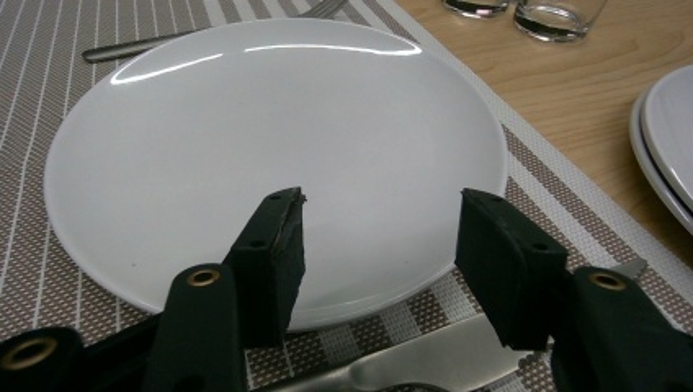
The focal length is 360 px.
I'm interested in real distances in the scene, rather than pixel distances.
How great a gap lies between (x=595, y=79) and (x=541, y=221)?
0.143 meters

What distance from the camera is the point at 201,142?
17.3cm

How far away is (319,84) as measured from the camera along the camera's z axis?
0.207 metres

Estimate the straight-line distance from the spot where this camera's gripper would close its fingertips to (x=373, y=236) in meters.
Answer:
0.032

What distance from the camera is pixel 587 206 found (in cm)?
16.4

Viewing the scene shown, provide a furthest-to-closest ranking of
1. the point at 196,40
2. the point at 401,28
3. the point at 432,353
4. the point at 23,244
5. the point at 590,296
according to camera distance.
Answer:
1. the point at 401,28
2. the point at 196,40
3. the point at 23,244
4. the point at 432,353
5. the point at 590,296

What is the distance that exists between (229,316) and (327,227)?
8.9cm

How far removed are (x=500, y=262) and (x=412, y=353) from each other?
0.053m

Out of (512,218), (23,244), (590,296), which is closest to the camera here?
(590,296)

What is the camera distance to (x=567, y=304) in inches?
2.61

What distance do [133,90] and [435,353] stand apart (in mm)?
189

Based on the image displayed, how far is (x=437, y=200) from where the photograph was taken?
15.3 cm

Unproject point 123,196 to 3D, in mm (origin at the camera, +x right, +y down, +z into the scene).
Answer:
(-92, 0, 146)

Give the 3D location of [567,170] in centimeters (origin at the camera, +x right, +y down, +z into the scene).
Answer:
(11.2, -1.3, 17.8)

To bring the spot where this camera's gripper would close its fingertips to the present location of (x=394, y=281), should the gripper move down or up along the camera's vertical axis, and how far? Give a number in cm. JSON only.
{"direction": "down", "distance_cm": 2.2}

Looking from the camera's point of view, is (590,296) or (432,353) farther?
(432,353)

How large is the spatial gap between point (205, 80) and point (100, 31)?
113 millimetres

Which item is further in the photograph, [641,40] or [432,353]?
[641,40]

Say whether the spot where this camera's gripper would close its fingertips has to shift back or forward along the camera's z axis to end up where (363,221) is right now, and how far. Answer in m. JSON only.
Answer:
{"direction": "forward", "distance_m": 0.035}

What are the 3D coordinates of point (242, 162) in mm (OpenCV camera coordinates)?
(-48, -16, 166)

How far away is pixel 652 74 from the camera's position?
0.798 feet

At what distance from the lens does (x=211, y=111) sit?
0.187 metres

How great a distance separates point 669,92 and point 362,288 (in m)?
0.201

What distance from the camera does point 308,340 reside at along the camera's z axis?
0.121 meters

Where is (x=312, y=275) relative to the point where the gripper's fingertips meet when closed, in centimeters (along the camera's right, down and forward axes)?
(-2.3, 2.2, 1.8)

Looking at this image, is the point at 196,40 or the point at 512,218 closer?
the point at 512,218

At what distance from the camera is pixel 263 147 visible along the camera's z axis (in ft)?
0.565
